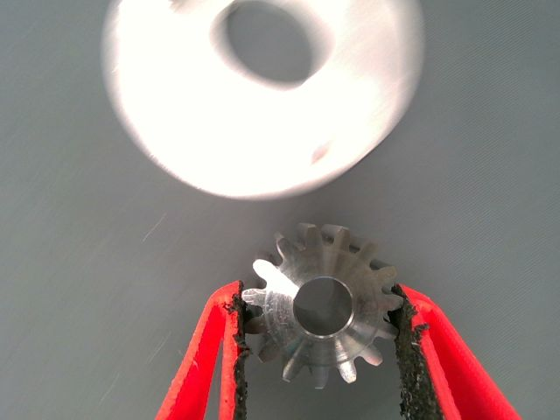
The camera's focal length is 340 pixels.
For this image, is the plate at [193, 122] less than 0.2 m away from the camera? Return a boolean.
True
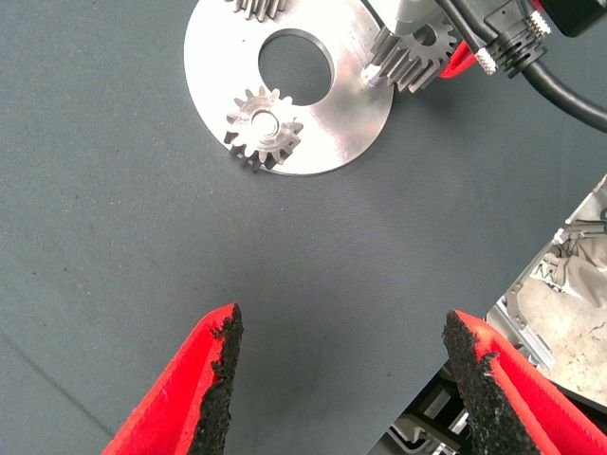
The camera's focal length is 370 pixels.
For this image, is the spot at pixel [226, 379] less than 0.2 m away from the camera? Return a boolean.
True
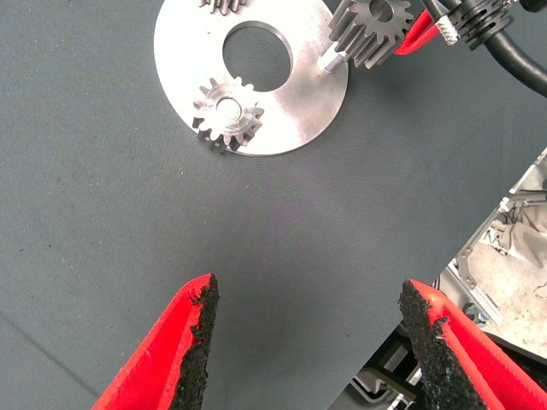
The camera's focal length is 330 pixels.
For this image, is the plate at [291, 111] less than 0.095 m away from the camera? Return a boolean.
False
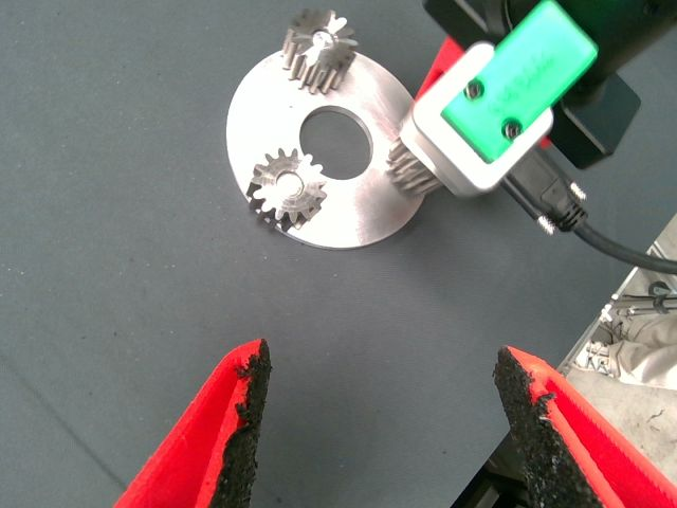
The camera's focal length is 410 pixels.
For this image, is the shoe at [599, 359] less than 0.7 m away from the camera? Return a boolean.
False
